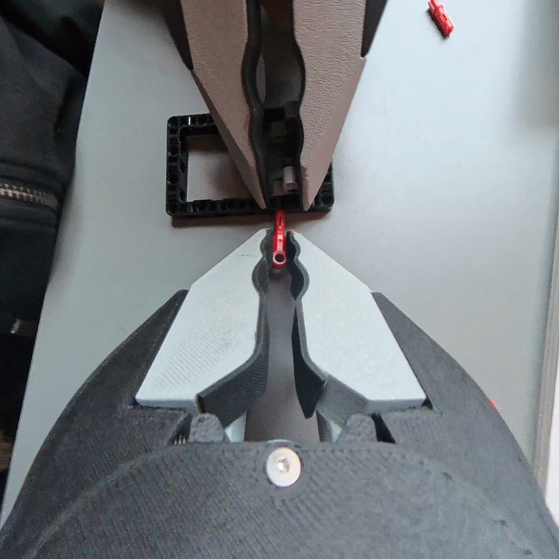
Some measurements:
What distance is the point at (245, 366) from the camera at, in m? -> approx. 0.072 metres
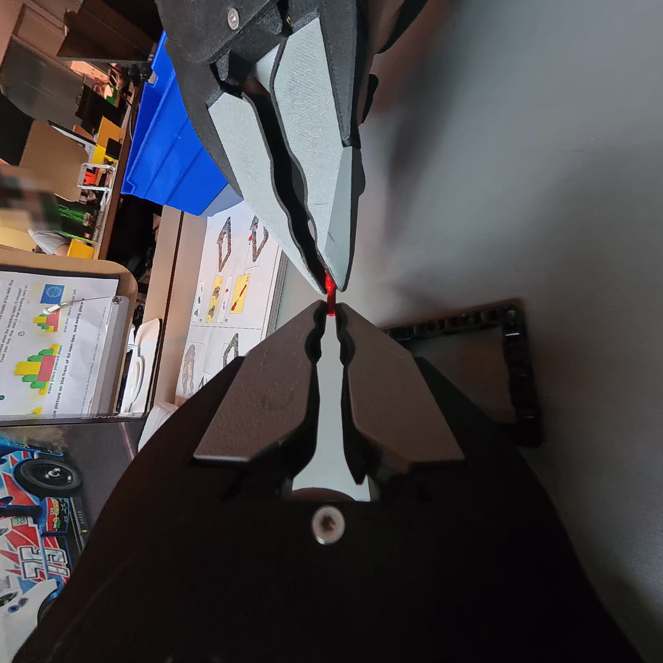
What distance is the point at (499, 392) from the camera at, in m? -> approx. 0.119 metres
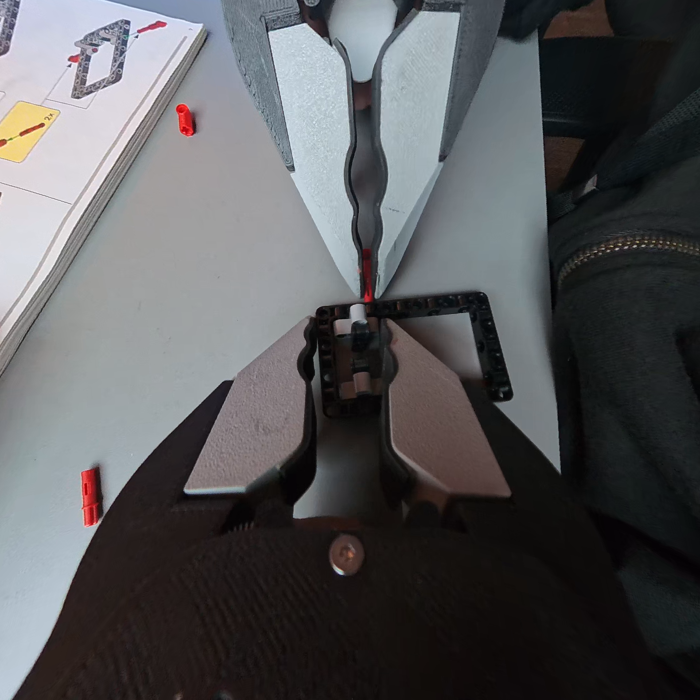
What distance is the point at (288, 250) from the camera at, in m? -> approx. 0.165 metres
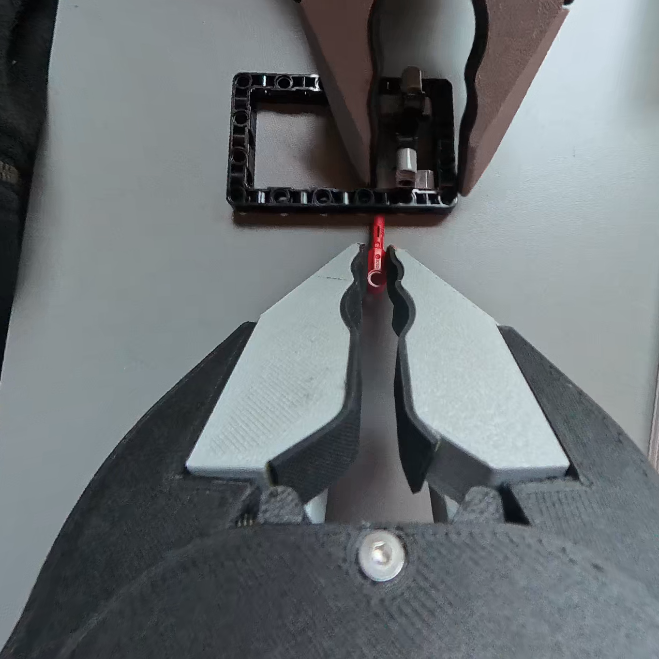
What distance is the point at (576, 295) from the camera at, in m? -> approx. 0.145 metres
